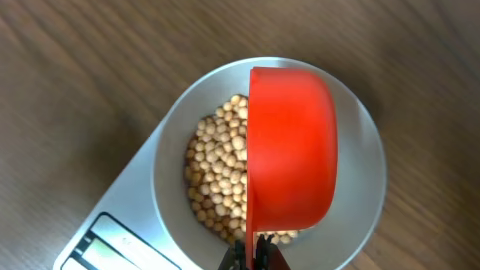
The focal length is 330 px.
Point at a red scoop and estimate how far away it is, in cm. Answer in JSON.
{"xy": [291, 148], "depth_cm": 9.1}
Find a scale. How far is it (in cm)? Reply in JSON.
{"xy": [125, 222], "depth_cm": 21.9}
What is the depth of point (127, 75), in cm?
24.4
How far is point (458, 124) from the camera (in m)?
0.259
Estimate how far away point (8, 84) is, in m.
0.239
